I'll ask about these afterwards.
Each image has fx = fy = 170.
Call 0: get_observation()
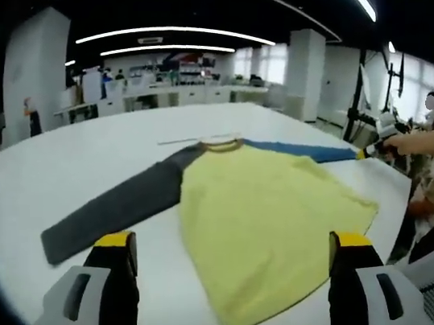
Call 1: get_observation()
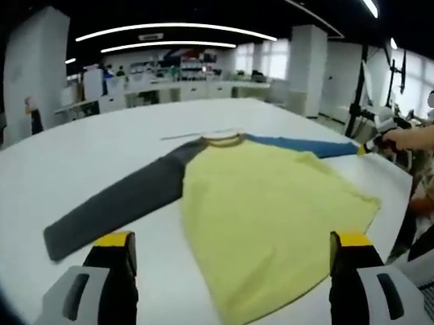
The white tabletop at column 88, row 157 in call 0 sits 16 in from the camera.
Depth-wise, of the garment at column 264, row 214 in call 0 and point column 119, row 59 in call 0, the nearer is the garment at column 264, row 214 in call 0.
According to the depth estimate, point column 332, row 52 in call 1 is 135 in from the camera.
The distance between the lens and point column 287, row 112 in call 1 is 34 in.
